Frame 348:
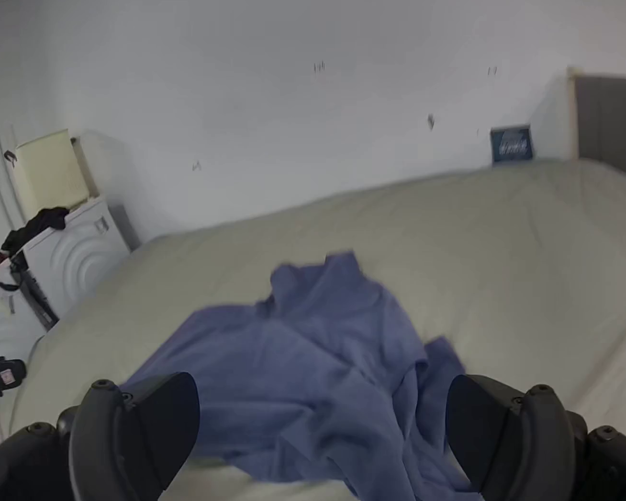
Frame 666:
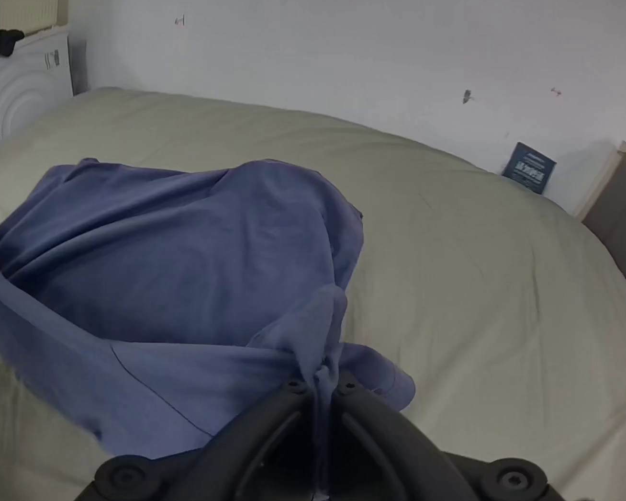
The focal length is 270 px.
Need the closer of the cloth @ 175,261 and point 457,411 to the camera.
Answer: point 457,411
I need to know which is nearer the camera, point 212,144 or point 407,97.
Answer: point 212,144
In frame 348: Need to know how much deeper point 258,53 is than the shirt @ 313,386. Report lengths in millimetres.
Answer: 549
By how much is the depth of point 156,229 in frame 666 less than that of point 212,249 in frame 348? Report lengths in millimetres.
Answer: 559
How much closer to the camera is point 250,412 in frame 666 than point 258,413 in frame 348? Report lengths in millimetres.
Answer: 198
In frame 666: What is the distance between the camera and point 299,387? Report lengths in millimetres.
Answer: 89
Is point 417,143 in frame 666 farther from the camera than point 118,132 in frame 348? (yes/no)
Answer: no
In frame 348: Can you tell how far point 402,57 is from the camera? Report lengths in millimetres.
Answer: 748
